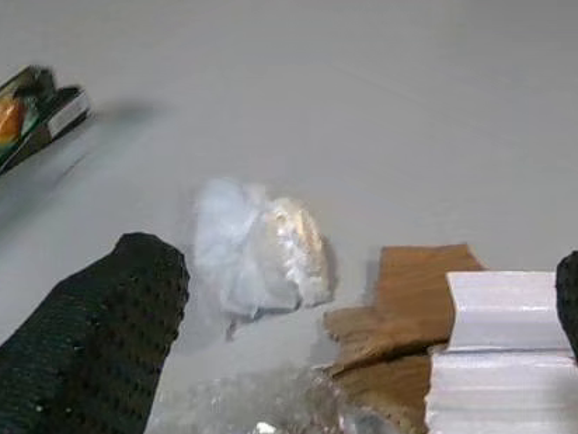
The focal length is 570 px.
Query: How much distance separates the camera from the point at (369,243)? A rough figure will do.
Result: 262 millimetres
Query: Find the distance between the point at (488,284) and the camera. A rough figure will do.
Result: 189 millimetres
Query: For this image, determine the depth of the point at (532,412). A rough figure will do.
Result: 172 millimetres
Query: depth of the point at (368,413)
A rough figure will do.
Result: 186 millimetres
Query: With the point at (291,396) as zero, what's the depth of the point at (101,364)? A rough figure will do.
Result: -123 millimetres
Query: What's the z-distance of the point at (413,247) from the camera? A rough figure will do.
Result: 248 millimetres
